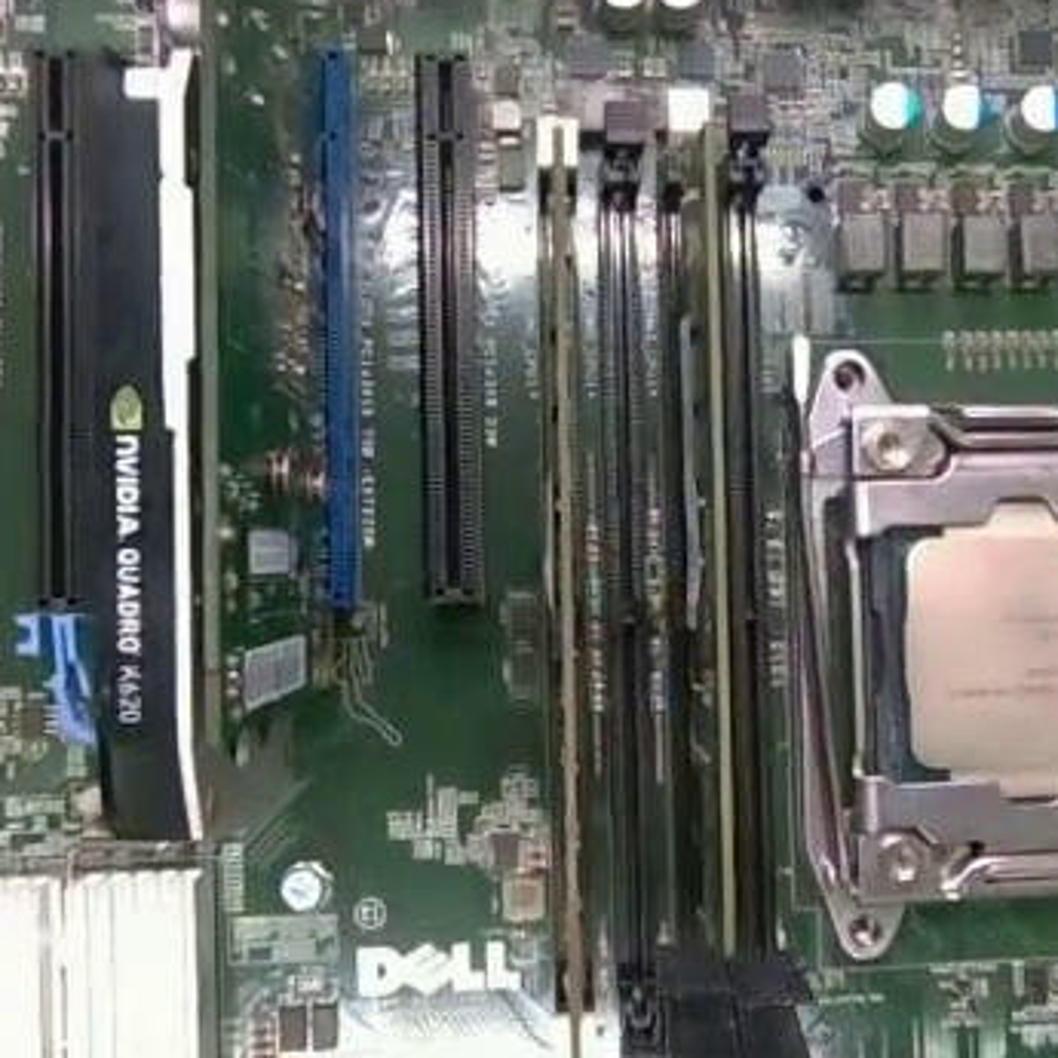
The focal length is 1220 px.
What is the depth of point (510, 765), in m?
0.202
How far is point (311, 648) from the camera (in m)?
0.176
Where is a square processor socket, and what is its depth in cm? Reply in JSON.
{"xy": [1035, 614], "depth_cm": 20.4}
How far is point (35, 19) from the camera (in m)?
0.200
